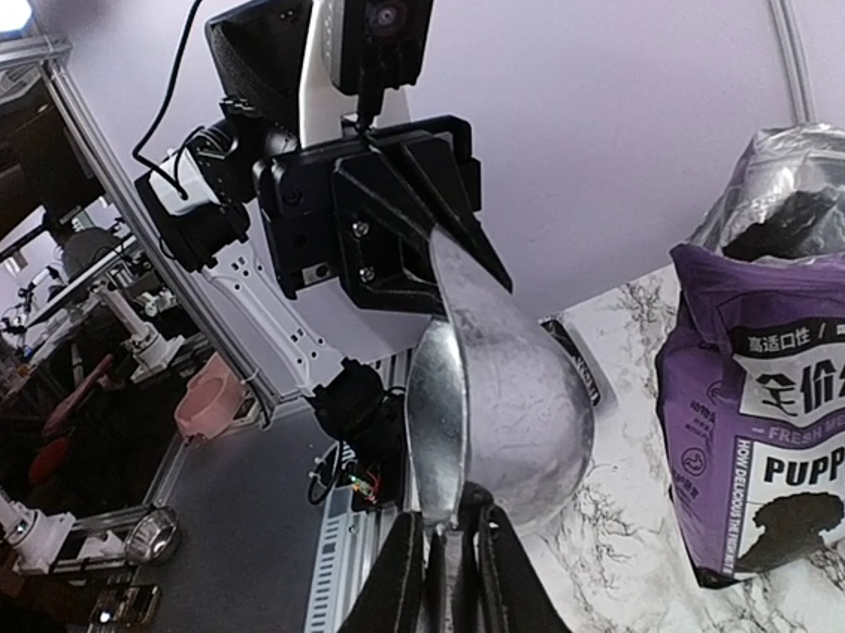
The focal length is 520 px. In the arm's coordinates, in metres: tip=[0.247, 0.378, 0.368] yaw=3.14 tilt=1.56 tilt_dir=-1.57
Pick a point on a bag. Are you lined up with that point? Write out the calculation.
Bag: pixel (797, 357)
Where the gripper would land, going straight down: below the picture
Gap right in the picture ~ 0.147 m
Gap up in the picture ~ 0.115 m
Picture right, in the arm's axes = (cos(yaw), sin(yaw)) = (cos(3.14), sin(3.14)) = (-1.000, 0.002)
Picture up, in the arm's axes = (-sin(yaw), cos(yaw)) = (-0.002, -1.000)
Move = gap right * picture right + gap up * picture up = 0.147 * (-1.000, 0.002) + 0.115 * (-0.002, -1.000) = (-0.147, -0.115) m
Goal = tip + move = (0.247, 0.378) + (-0.147, -0.115) = (0.100, 0.263) m
Distance to move = sqrt((-0.147)**2 + (-0.115)**2) = 0.187 m
Lined up (within 0.02 m)? 0.187 >= 0.02, so no
